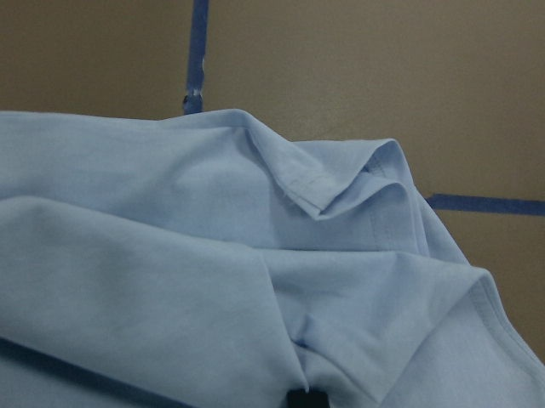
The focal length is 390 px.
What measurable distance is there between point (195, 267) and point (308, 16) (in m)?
0.199

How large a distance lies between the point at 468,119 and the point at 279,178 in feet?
0.468

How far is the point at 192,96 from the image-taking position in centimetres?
22.9

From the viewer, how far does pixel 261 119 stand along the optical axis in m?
0.231

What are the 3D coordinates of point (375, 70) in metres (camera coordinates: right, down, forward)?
(0.068, -0.089, 0.265)

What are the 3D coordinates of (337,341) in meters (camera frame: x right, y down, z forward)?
(0.029, 0.064, 0.181)

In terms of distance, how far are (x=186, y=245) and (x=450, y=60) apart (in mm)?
231

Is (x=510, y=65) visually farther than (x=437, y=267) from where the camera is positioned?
Yes

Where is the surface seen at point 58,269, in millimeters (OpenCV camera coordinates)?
(-95, 29, 174)

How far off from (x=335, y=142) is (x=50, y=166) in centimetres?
14.9

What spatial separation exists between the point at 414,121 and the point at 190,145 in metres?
0.142

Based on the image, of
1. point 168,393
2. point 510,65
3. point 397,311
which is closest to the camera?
point 168,393

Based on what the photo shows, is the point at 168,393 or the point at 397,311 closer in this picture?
the point at 168,393

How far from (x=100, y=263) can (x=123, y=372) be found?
0.048 meters

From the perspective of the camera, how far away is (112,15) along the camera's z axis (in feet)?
0.812

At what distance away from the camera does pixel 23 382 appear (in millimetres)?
163

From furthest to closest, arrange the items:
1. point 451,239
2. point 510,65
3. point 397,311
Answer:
point 510,65, point 451,239, point 397,311

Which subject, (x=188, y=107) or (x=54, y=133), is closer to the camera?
(x=54, y=133)

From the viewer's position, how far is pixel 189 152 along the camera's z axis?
8.09 inches

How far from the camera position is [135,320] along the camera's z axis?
0.170m

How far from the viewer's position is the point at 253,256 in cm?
18.4

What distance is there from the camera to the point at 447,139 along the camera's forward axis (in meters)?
0.249

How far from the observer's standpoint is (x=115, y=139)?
20.3 centimetres
